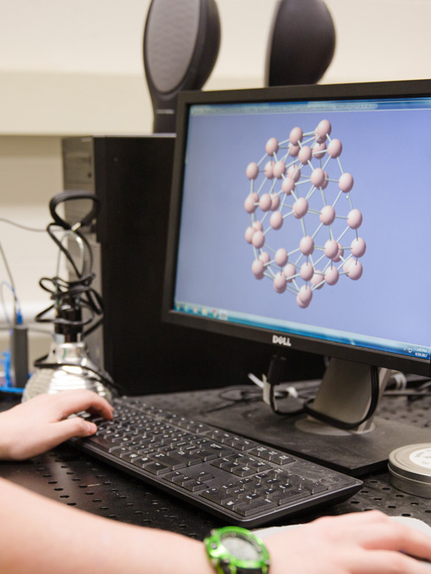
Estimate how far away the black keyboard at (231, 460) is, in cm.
75.0
